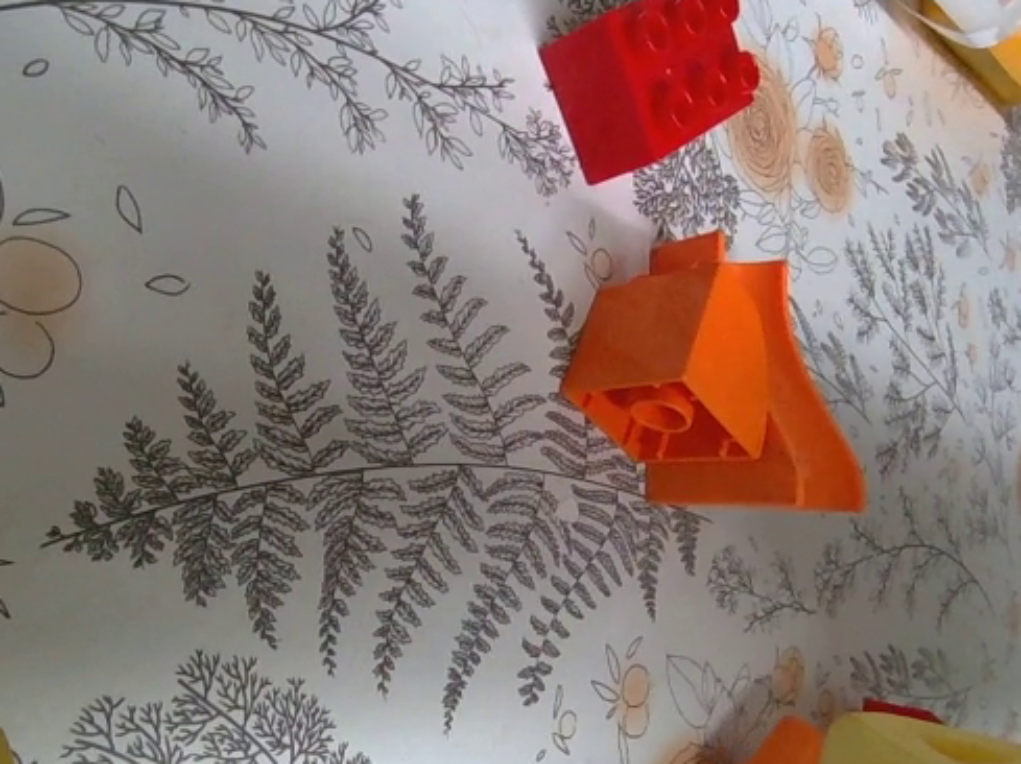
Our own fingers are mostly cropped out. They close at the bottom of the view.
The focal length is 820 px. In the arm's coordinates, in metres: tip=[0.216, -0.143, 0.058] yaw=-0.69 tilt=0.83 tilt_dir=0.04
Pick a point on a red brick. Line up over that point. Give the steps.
Red brick: pixel (646, 72)
Going straight down, the gripper lands at: (231, 689)
Error right in the picture ~ 0.083 m
Error up in the picture ~ 0.119 m
Picture right, in the arm's axes = (cos(yaw), sin(yaw)) = (cos(-0.69), sin(-0.69)) = (0.771, -0.637)
Picture up, in the arm's axes = (-sin(yaw), cos(yaw)) = (0.637, 0.771)
Move = error right * picture right + error up * picture up = 0.083 * (0.771, -0.637) + 0.119 * (0.637, 0.771) = (0.140, 0.039) m
Target = tip + move = (0.216, -0.143) + (0.140, 0.039) = (0.356, -0.104) m
Length of the move = sqrt(0.140**2 + 0.039**2) = 0.145 m
Lined up before the move (within 0.02 m)? 0.145 >= 0.02, so no
